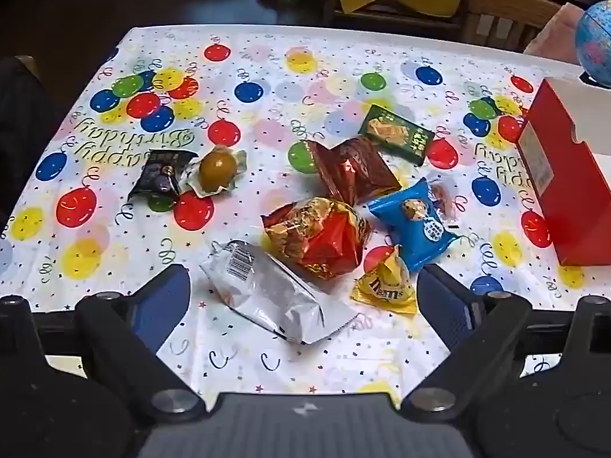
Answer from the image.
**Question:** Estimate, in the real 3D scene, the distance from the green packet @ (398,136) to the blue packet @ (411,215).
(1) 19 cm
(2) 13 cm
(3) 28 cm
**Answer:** 2

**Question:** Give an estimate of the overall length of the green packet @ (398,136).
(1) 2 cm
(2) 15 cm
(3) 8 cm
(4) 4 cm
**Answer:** 3

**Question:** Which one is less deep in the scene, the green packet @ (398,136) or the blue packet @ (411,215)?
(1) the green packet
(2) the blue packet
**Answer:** 2

